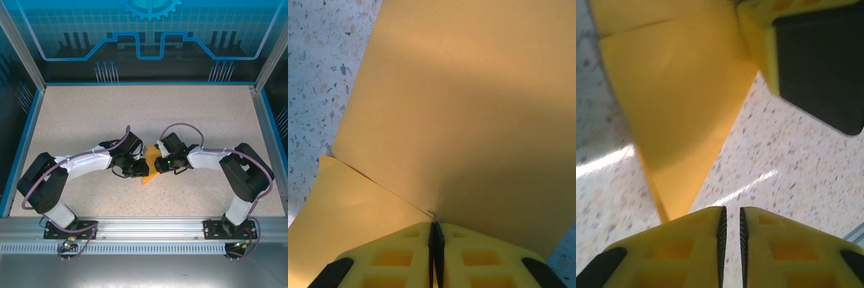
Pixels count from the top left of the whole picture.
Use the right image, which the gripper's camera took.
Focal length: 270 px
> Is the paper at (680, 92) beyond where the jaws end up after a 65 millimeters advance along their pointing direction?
No
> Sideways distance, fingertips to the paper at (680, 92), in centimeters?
Should be 2.3 centimeters to the left.
